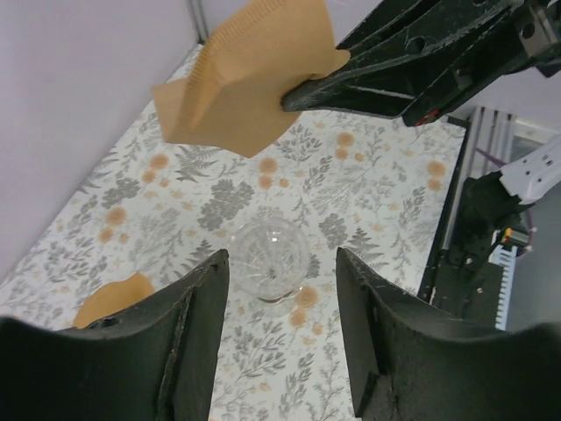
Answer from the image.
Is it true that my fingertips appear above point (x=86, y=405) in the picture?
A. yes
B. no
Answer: A.
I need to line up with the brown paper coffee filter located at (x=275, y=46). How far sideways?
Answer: left by 0.1 inches
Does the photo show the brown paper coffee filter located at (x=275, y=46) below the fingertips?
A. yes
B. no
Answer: B.
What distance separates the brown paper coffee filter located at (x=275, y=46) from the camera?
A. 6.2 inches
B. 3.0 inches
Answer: A.
